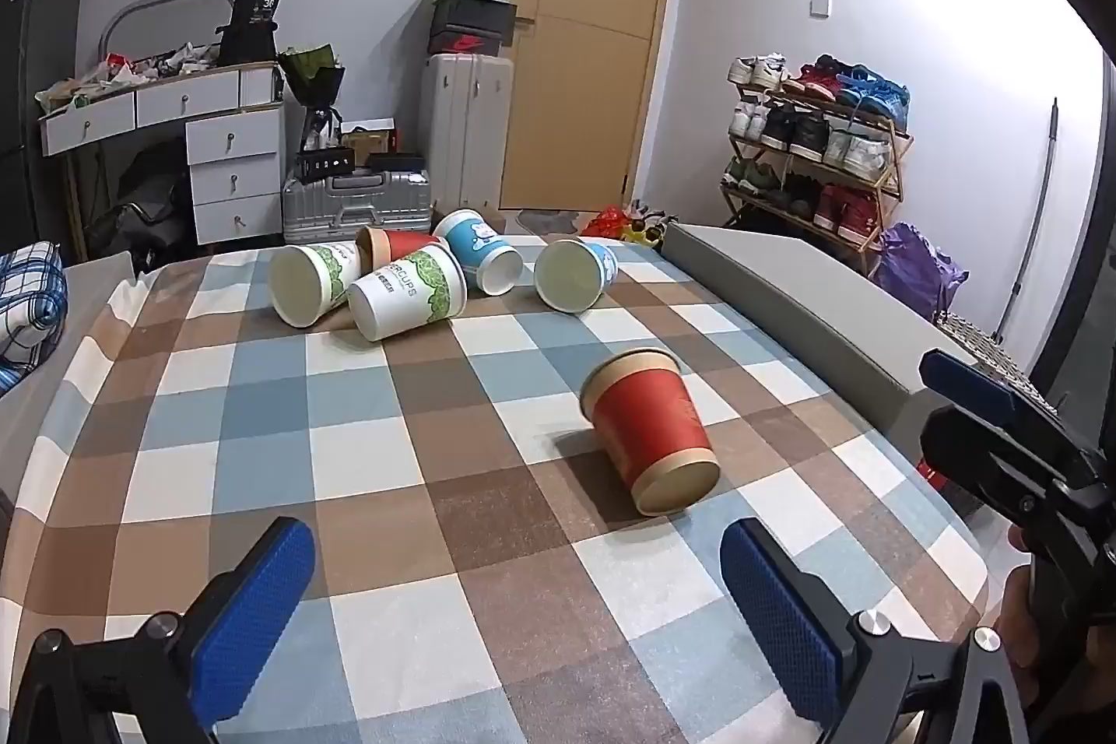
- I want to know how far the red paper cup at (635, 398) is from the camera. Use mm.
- Around 254 millimeters.
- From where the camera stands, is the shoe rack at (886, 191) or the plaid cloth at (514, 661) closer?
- The plaid cloth sits closer.
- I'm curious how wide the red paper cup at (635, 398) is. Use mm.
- Just about 54 millimeters.
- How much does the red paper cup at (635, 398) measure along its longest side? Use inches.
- 3.7 inches, roughly.
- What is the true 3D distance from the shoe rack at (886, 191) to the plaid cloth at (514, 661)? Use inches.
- That's roughly 61.5 inches.
